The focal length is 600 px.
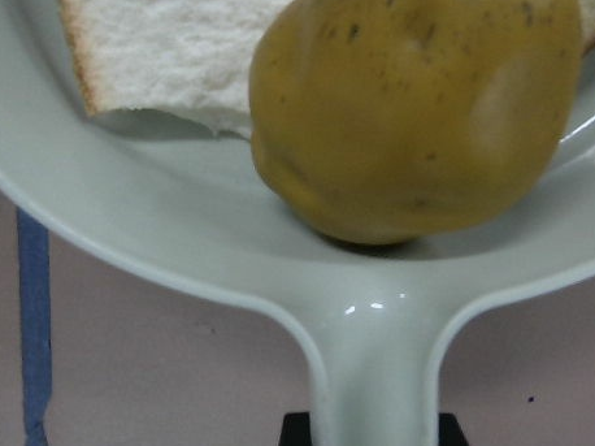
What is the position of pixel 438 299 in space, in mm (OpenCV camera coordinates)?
(32, 17, 135)

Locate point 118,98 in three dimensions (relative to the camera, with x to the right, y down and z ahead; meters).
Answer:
(-0.045, -0.032, 0.157)

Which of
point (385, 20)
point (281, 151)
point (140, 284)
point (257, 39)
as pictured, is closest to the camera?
point (385, 20)

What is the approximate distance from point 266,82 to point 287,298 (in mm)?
47

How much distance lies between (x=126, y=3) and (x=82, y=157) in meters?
0.040

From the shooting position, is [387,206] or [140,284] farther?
[140,284]

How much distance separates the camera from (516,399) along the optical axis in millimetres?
214

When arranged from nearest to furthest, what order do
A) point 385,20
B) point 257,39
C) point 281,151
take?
point 385,20
point 281,151
point 257,39

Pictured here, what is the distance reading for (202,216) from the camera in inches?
6.16

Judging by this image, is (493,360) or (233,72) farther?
(493,360)

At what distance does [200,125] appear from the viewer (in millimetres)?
169

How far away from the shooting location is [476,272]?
139 mm

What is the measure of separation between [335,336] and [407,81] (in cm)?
5.6

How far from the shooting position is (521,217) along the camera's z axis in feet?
0.499

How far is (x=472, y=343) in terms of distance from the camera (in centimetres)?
21.1

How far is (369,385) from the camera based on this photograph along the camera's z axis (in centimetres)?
12.7

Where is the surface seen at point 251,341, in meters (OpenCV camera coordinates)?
(-0.016, 0.041, 0.212)

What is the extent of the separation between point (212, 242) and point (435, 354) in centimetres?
5.9

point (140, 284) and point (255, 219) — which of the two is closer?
point (255, 219)

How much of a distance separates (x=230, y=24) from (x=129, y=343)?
117mm

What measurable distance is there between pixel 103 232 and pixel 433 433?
0.084 metres

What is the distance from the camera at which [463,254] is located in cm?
14.6

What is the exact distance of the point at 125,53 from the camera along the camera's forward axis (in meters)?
0.156
